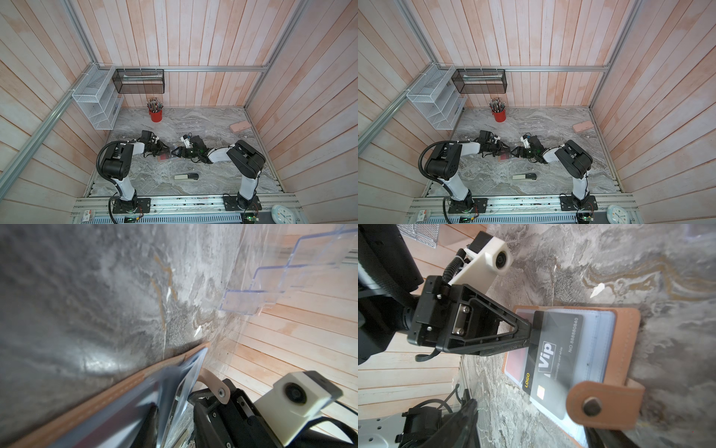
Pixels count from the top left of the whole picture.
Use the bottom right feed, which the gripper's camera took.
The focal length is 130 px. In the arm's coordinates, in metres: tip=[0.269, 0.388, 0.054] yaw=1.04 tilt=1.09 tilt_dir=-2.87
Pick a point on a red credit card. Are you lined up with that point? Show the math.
Red credit card: at (518, 360)
Spot straight below the gripper: (557, 399)
Offset right in the picture ≈ -0.061 m
Offset up in the picture ≈ 0.033 m
Picture right, in the arm's axes = (cos(yaw), sin(yaw)) = (cos(1.04), sin(1.04)) = (0.506, 0.862)
Picture up, in the arm's axes = (-sin(yaw), cos(yaw)) = (-0.862, 0.506)
Move = offset right × picture right + offset up × picture up = -0.061 × (0.506, 0.862) + 0.033 × (-0.862, 0.506) = (-0.059, -0.036) m
New position = tip + move = (0.269, 0.388) + (-0.059, -0.036) = (0.210, 0.352) m
Distance to move = √((-0.059)² + (-0.036)²) = 0.069 m
Lined up (within 0.02 m)? 0.069 ≥ 0.02, so no
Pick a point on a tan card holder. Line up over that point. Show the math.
Tan card holder: at (627, 344)
Spot straight below the gripper: (557, 399)
Offset right in the picture ≈ 0.055 m
Offset up in the picture ≈ 0.042 m
Picture right, in the arm's axes = (cos(yaw), sin(yaw)) = (cos(1.04), sin(1.04)) = (0.506, 0.862)
Picture up, in the arm's axes = (-sin(yaw), cos(yaw)) = (-0.862, 0.506)
Move = offset right × picture right + offset up × picture up = 0.055 × (0.506, 0.862) + 0.042 × (-0.862, 0.506) = (-0.008, 0.069) m
New position = tip + move = (0.269, 0.388) + (-0.008, 0.069) = (0.261, 0.457) m
Distance to move = √((-0.008)² + 0.069²) = 0.069 m
Lined up before moving (within 0.02 m)? 0.069 ≥ 0.02, so no
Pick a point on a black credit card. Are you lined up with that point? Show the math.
Black credit card: at (553, 350)
Spot straight below the gripper: (557, 399)
Offset right in the picture ≈ -0.001 m
Offset up in the picture ≈ 0.041 m
Picture right, in the arm's axes = (cos(yaw), sin(yaw)) = (cos(1.04), sin(1.04)) = (0.506, 0.862)
Picture up, in the arm's axes = (-sin(yaw), cos(yaw)) = (-0.862, 0.506)
Move = offset right × picture right + offset up × picture up = -0.001 × (0.506, 0.862) + 0.041 × (-0.862, 0.506) = (-0.036, 0.020) m
New position = tip + move = (0.269, 0.388) + (-0.036, 0.020) = (0.233, 0.408) m
Distance to move = √((-0.036)² + 0.020²) = 0.041 m
Lined up (within 0.02 m)? 0.041 ≥ 0.02, so no
